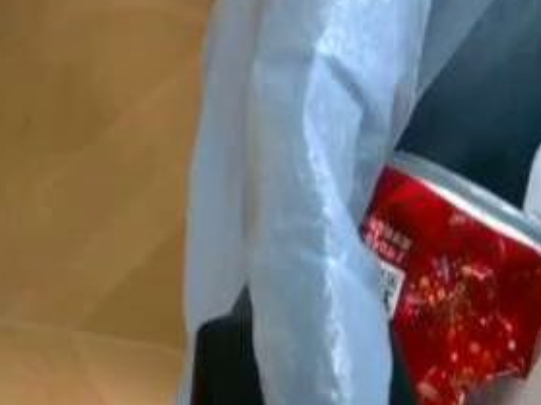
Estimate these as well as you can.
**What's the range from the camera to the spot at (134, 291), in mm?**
The camera is 850 mm from the spot at (134, 291).

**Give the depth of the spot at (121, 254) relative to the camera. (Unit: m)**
I'd estimate 0.858 m.

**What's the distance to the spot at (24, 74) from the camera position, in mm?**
It's about 877 mm away.

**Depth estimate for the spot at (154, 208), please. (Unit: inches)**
I'd estimate 35.1 in.

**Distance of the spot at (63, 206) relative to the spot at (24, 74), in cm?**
roughly 15.2 cm

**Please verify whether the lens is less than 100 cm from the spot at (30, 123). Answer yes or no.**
yes

